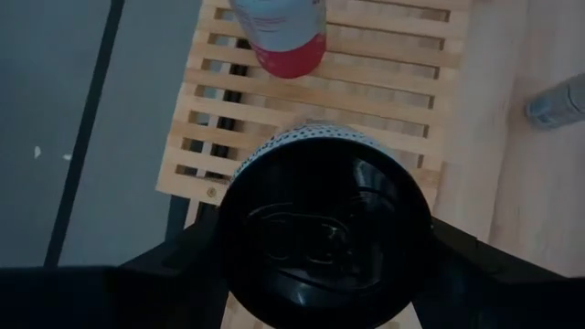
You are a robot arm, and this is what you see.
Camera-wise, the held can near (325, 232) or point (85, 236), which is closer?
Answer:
The closer one is the held can near (325, 232).
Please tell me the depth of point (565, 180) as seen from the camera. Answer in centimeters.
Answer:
I'd estimate 39.3 cm.
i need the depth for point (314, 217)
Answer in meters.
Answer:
Close to 0.083 m.
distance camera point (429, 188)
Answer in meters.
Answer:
0.252 m from the camera.
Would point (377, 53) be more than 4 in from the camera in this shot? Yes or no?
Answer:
yes
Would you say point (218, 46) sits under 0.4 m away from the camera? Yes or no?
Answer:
yes
